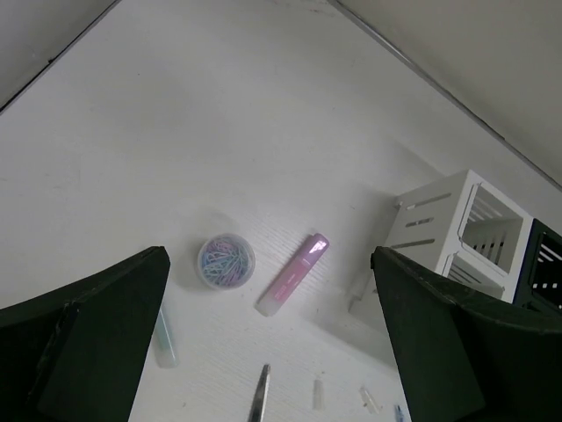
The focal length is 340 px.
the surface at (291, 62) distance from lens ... 49.4 cm.
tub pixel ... (226, 261)
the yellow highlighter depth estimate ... Yellow highlighter not found.
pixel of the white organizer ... (457, 229)
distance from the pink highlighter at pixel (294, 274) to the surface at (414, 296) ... 31.7 cm.
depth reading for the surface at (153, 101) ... 41.8 cm.
